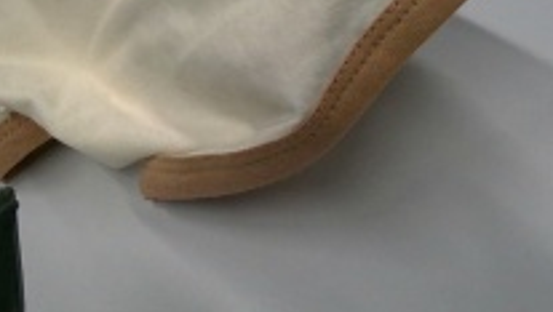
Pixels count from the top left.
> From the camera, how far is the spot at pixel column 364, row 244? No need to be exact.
Approximately 15 cm.
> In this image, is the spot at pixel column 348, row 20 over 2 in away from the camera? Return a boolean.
True
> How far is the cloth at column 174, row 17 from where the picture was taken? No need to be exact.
Its depth is about 14 cm.
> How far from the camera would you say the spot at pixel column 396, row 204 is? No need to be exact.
Its depth is about 16 cm.
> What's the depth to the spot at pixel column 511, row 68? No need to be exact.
Roughly 19 cm from the viewpoint.
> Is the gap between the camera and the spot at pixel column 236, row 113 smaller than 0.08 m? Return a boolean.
False
